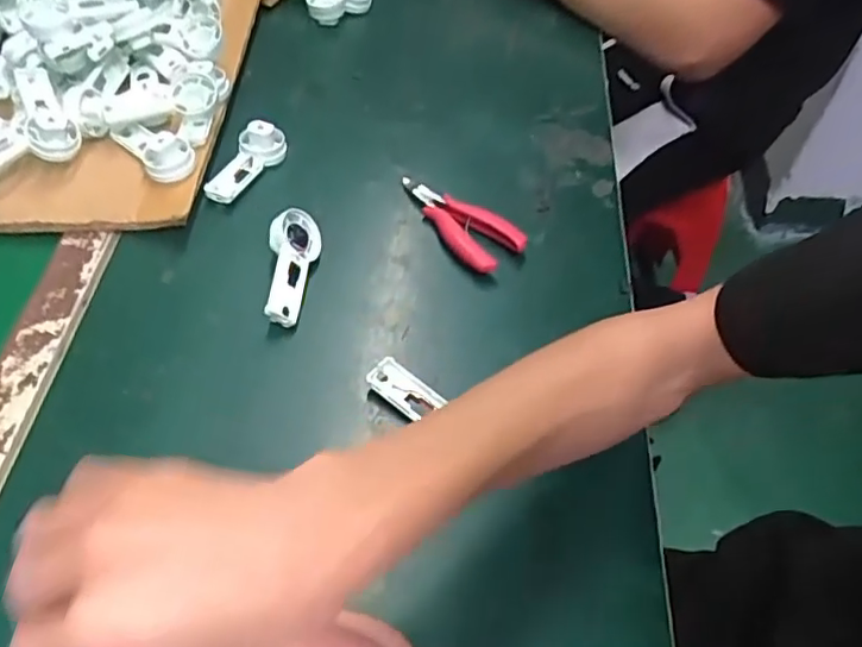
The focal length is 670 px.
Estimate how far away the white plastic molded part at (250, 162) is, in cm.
57.0
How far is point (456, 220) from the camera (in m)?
0.530
